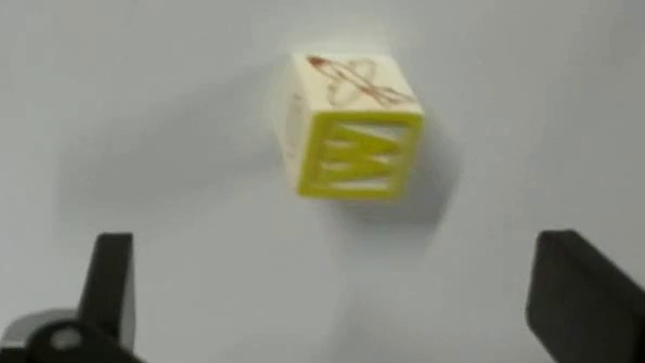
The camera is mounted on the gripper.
From the camera's point of view, is the point at [491, 316] or the yellow-framed letter @ [360, 133] farther away? Answer in JSON.

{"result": "point at [491, 316]"}

Tell me how much more distant the point at [523, 121] is than the point at [279, 16]. In metres, please. Answer in JSON.

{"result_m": 0.044}

Looking from the camera, how much further away is the point at [534, 102] than the point at [5, 130] (metres)? Answer in JSON.

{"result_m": 0.037}

How much distance separates the camera from the point at [558, 18] (metres)? Answer in JSON.

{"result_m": 0.247}

Distance of the point at [338, 11] from the lens (metres)? Answer in JSON.

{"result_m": 0.229}

Judging from the image, how far is the point at [491, 316] from the yellow-framed letter @ [360, 133] (metres)? Answer in JSON.

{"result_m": 0.144}

